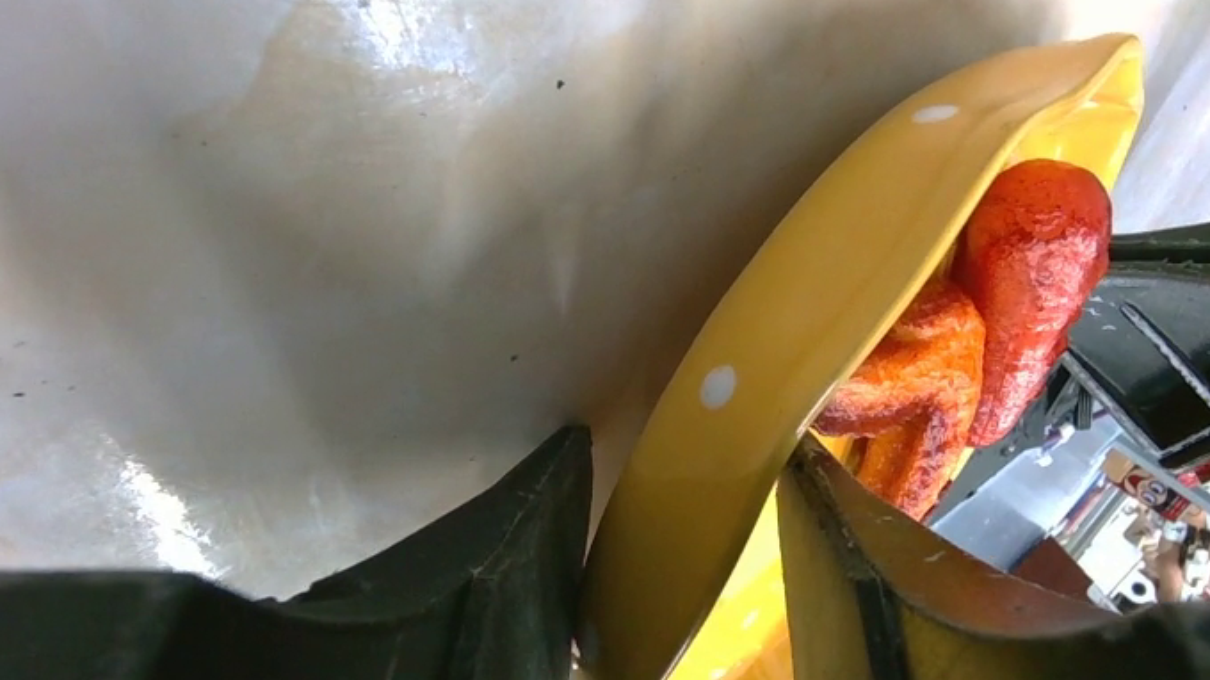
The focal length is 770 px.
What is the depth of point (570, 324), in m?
0.125
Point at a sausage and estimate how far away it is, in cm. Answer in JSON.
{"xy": [1031, 255], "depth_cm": 15.0}
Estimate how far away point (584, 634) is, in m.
0.126
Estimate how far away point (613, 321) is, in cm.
13.2
